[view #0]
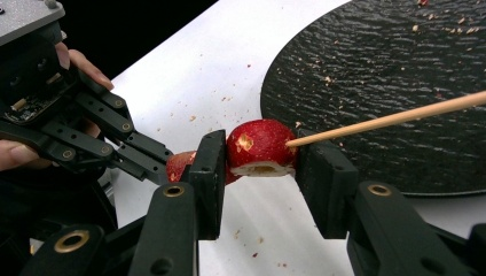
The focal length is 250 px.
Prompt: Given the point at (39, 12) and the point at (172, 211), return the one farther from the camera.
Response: the point at (39, 12)

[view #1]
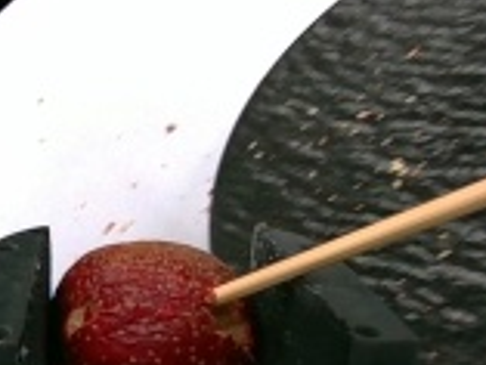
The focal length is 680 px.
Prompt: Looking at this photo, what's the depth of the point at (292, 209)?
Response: ~214 mm

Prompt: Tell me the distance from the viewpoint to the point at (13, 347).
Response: ~68 mm

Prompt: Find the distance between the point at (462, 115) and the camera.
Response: ~220 mm

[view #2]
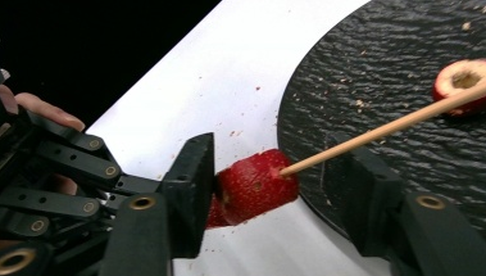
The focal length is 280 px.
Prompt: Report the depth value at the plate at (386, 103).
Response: ~175 mm

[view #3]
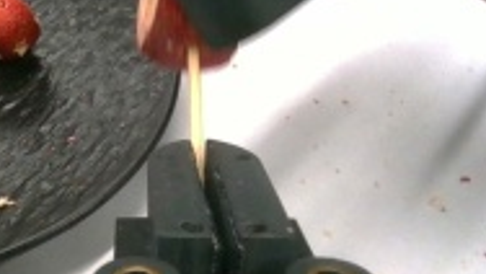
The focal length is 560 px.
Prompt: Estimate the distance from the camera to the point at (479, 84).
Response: ~285 mm

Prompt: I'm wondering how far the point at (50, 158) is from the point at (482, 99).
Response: ~197 mm

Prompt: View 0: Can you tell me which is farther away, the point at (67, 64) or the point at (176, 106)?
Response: the point at (176, 106)

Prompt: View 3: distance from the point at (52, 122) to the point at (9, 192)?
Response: ~36 mm

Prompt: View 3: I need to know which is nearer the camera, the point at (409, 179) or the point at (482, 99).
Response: the point at (409, 179)

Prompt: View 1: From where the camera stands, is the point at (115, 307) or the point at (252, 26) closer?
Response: the point at (115, 307)

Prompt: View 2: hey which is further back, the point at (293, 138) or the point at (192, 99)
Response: the point at (192, 99)

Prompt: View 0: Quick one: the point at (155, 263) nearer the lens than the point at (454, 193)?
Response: yes

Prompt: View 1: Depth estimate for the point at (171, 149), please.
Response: ~288 mm

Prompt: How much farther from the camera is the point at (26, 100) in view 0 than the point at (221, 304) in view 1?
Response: 74 mm

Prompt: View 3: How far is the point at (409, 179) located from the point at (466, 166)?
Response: ~27 mm

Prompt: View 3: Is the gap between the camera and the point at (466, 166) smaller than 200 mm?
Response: no

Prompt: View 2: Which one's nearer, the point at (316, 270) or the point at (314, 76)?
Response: the point at (316, 270)

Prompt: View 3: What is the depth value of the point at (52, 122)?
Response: ~199 mm

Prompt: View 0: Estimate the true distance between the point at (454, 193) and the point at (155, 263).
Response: ~131 mm

